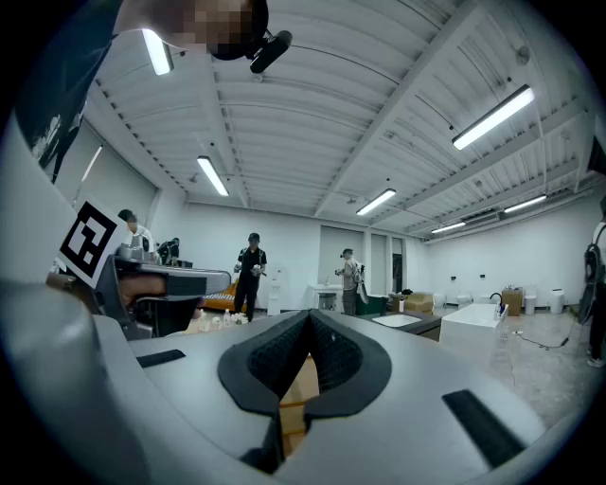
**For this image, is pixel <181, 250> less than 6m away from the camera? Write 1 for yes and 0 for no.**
1

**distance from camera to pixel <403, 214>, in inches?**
143.5in.

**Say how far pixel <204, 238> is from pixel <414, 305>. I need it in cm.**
564.3cm.

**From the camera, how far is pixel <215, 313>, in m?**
2.507m.

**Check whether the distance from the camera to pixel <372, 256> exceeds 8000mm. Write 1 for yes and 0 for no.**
0

